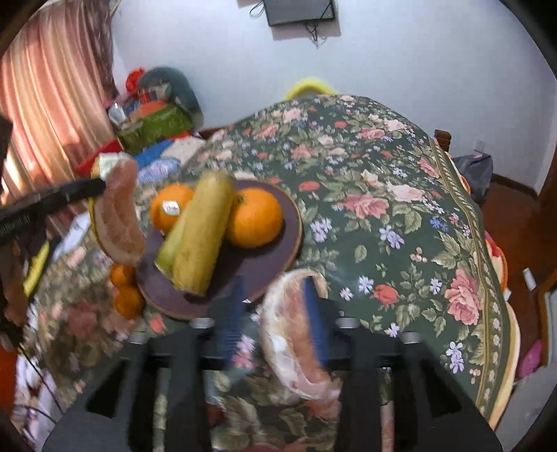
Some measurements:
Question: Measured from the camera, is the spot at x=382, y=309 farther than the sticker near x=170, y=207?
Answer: no

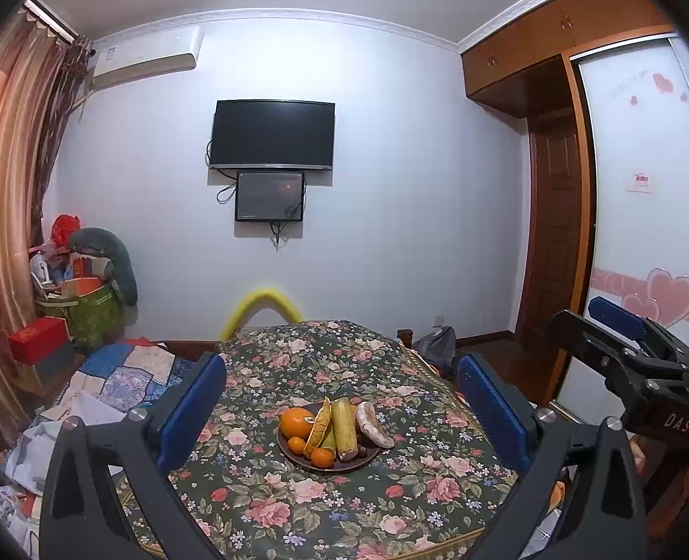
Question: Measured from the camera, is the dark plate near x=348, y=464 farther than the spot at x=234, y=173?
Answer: no

